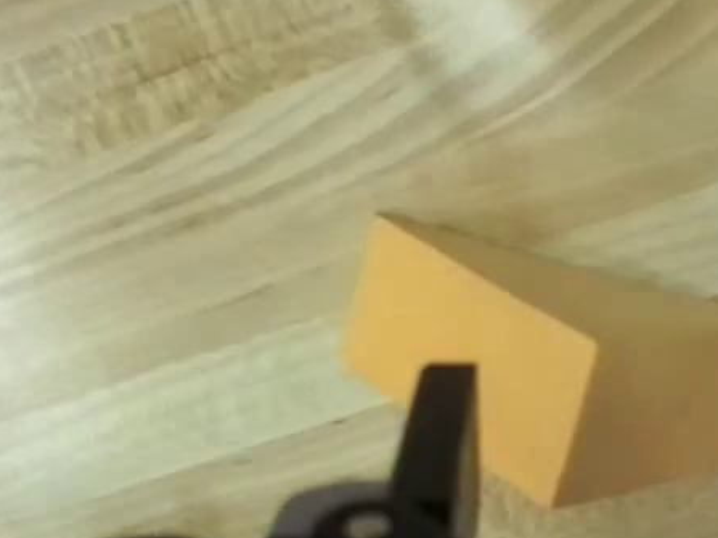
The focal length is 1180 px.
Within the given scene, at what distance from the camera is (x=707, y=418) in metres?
0.254

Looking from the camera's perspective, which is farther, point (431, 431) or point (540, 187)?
point (540, 187)

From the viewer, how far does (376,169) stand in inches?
10.71

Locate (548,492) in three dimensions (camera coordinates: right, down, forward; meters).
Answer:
(0.037, 0.044, 0.231)

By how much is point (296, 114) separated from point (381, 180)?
2.4 centimetres

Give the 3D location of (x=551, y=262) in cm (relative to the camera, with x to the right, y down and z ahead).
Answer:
(4.4, -0.2, 26.7)

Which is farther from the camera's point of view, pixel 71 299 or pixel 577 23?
pixel 71 299

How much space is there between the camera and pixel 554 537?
0.950ft

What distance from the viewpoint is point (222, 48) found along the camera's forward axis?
0.271 meters

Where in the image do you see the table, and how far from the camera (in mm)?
[39,230], 291 mm

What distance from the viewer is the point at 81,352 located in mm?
298

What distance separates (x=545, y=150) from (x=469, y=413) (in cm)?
13.4

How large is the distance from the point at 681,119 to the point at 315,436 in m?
0.116

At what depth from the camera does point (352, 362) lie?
0.281 m

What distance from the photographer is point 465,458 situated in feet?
0.433

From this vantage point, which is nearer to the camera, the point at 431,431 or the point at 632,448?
the point at 431,431

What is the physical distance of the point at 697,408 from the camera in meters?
0.249

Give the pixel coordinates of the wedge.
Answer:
[474, 342]
